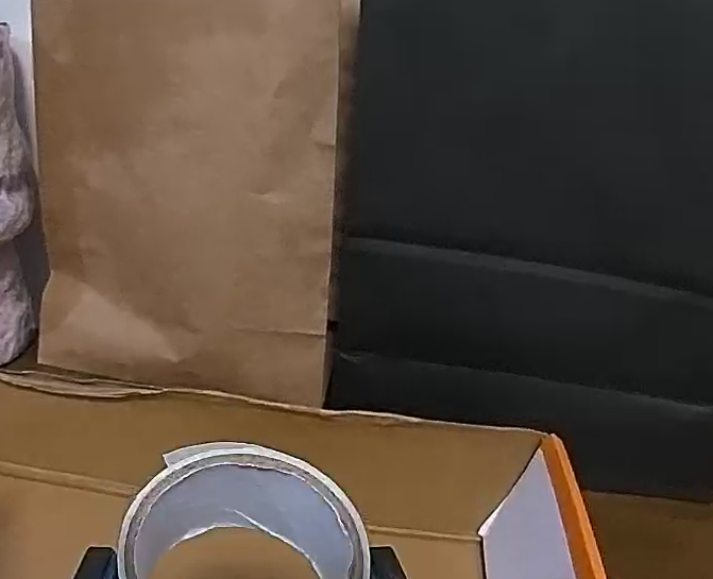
What's the depth of pixel (332, 555) in this frame? Round it. Answer: 0.11 metres
How far is pixel (80, 197) from pixel (210, 413)? Round it. Answer: 0.19 metres
Checking: how far is pixel (105, 535) from my camera right now? Round it. Answer: 0.28 metres
